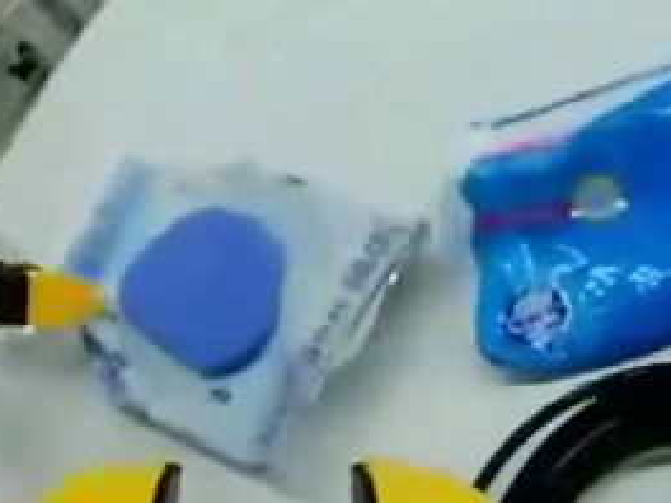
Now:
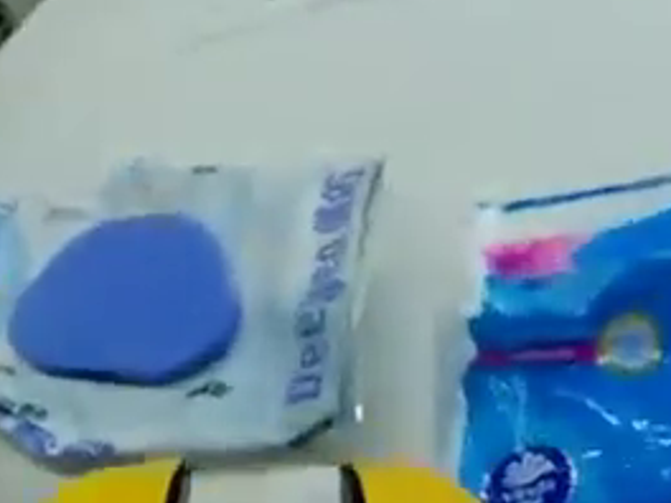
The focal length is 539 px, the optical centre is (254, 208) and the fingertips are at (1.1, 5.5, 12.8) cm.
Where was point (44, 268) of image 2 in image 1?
[148, 244]
